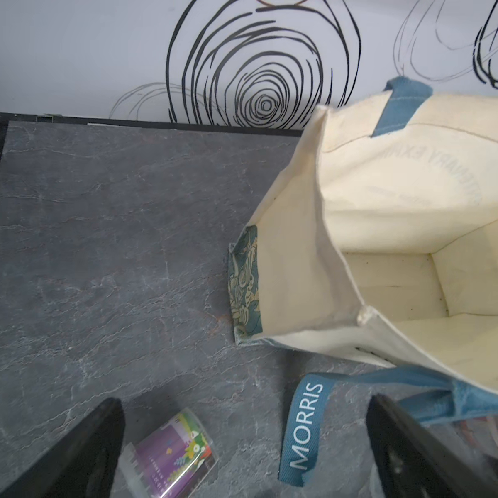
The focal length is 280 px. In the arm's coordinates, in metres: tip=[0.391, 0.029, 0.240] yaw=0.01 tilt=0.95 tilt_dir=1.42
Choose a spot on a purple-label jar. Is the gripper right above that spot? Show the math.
Purple-label jar: pixel (171, 453)
Where the gripper would land: (196, 403)
Gap right in the image ≈ -0.022 m
Gap up in the image ≈ -0.035 m
Image right, in the arm's axes = (cos(yaw), sin(yaw)) = (cos(0.01), sin(0.01)) = (1.000, 0.010)
Image up, in the arm's axes = (-sin(yaw), cos(yaw)) = (-0.010, 1.000)
Move = gap right × image right + gap up × image up = -0.022 × (1.000, 0.010) + (-0.035) × (-0.010, 1.000) = (-0.022, -0.035) m
New position = tip + move = (0.391, 0.029) + (-0.022, -0.035) = (0.369, -0.006) m
Distance to move = √((-0.022)² + (-0.035)²) = 0.041 m
Lined up (within 0.02 m)? 0.041 ≥ 0.02, so no
